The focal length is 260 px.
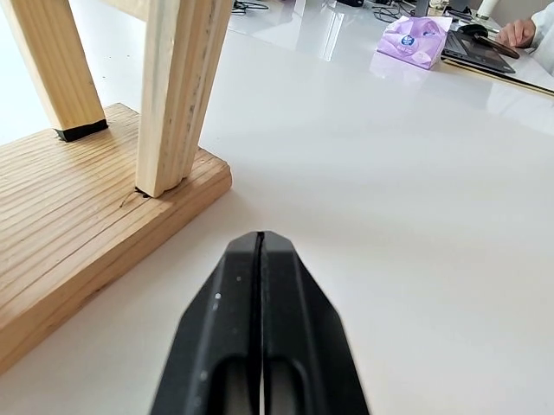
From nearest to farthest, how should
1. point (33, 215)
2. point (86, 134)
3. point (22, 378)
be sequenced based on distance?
point (22, 378) < point (33, 215) < point (86, 134)

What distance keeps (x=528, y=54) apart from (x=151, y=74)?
1.163 m

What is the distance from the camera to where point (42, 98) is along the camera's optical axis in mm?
180

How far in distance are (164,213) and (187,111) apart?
6.5 cm

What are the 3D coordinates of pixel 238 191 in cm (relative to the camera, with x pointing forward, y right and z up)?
(21.7, -2.6, 2.6)

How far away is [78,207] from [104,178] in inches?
1.08

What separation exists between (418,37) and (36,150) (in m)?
0.642

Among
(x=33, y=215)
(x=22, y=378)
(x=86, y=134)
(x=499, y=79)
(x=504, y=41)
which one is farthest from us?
(x=504, y=41)

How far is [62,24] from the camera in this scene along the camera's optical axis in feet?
0.537

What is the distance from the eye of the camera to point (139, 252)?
0.162 m

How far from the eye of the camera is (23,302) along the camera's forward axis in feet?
0.388

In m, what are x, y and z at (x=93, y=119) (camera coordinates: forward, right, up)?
(0.204, -0.137, 0.080)

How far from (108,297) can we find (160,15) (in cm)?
14.0

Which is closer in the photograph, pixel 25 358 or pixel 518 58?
pixel 25 358

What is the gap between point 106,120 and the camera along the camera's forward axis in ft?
0.700

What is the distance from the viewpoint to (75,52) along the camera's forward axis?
0.176 metres

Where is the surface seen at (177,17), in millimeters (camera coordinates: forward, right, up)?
(104, -37, 82)

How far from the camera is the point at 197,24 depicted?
113 millimetres

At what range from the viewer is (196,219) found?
0.193 meters

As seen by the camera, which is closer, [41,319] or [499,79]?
[41,319]

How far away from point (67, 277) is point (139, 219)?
0.156 feet

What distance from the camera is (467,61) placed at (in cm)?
57.3

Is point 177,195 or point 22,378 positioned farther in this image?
point 177,195
